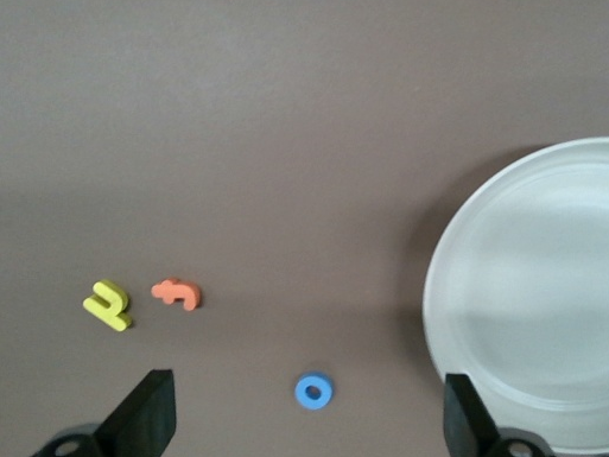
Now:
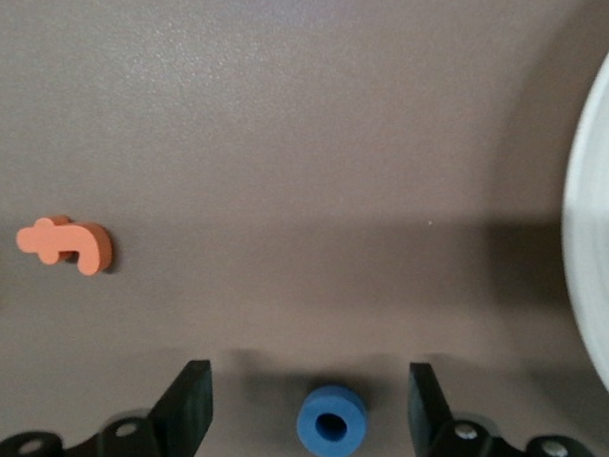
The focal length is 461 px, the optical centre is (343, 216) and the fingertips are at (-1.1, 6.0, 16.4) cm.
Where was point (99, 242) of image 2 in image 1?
[195, 295]
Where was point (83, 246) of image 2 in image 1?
[187, 296]
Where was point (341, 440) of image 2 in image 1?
[317, 400]
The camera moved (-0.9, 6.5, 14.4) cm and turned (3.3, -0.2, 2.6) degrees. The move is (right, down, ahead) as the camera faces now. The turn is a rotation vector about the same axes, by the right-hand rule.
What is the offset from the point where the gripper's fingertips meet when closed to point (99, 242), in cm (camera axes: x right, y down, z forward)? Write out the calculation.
In image 1: (195, 295)
Lens distortion: small
Corrected for the turn = (195, 295) rotated by (-3.3, 0.2, -2.6) degrees = (199, 329)
Disparity in x = 199 - 99 = 100 px
Pixels from centre = 199 - 343 = -144 px
Depth = (focal length * move right - pixels from centre * move ahead) / disparity = (461 * (-0.9) - (-144) * 14.4) / 100 = (-414.9 - (-2073.6)) / 100 = 1658.7 / 100 = 16.6 cm
Right of the camera = (x - centre x) * depth / focal length = (99 - 343) * 16.6 / 461 = -8.8 cm
Down from the camera = (y - centre y) * depth / focal length = (242 - 216) * 16.6 / 461 = 0.9 cm
From the fingertips = (right, down, depth) - fingertips = (-8.8, 0.9, 16.6) - (-1.1, 6.0, 16.4) = (-7.7, -5.1, 0.2) cm
Between the fingers? no
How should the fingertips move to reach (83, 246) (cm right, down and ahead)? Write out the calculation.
In image 1: (187, 296)
Lens distortion: small
Corrected for the turn = (187, 296) rotated by (-3.3, 0.2, -2.6) degrees = (191, 331)
Disparity in x = 191 - 83 = 108 px
Pixels from centre = 191 - 343 = -152 px
Depth = (focal length * move right - pixels from centre * move ahead) / disparity = (461 * (-0.9) - (-152) * 14.4) / 108 = (-414.9 - (-2188.8)) / 108 = 1773.9 / 108 = 16.4 cm
Right of the camera = (x - centre x) * depth / focal length = (83 - 343) * 16.4 / 461 = -9.2 cm
Down from the camera = (y - centre y) * depth / focal length = (246 - 216) * 16.4 / 461 = 1.1 cm
From the fingertips = (right, down, depth) - fingertips = (-9.2, 1.1, 16.4) - (-1.1, 6.0, 16.4) = (-8.1, -4.9, 0.0) cm
Between the fingers? no
